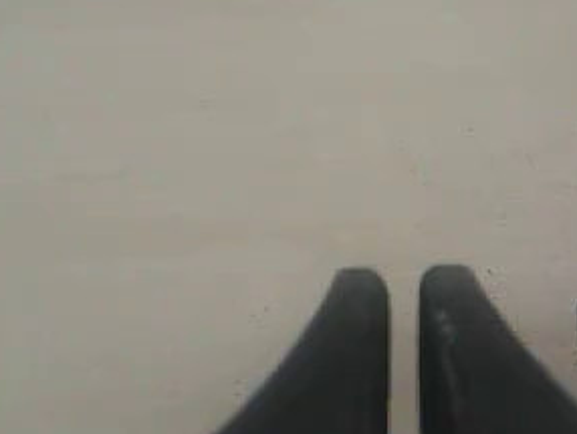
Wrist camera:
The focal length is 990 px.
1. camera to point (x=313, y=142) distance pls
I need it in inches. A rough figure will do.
~19 inches.
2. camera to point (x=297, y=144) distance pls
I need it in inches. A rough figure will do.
~19 inches.
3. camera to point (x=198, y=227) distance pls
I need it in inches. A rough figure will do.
~17 inches.
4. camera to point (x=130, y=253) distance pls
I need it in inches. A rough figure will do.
~17 inches.
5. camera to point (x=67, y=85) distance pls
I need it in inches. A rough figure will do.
~22 inches.
